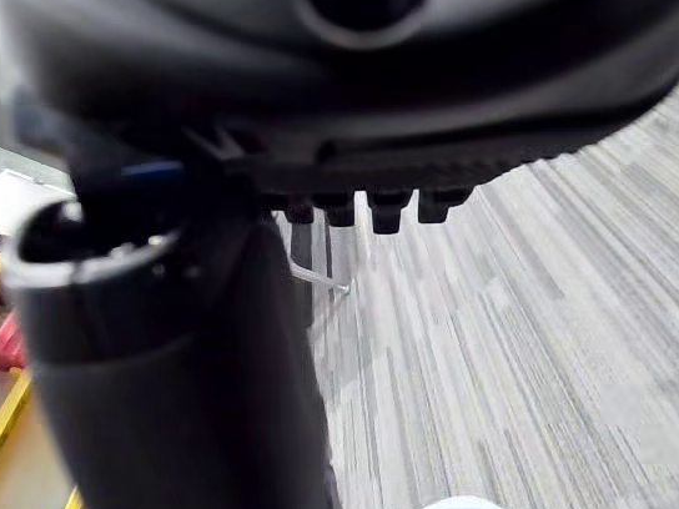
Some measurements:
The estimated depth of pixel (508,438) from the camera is 78.6 centimeters.
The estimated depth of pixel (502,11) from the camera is 4.5 centimeters.
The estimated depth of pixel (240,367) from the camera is 5.6 centimeters.
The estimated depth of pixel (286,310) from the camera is 6.5 centimeters.
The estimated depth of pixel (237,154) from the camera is 5.7 centimeters.
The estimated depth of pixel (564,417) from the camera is 73.1 centimeters.
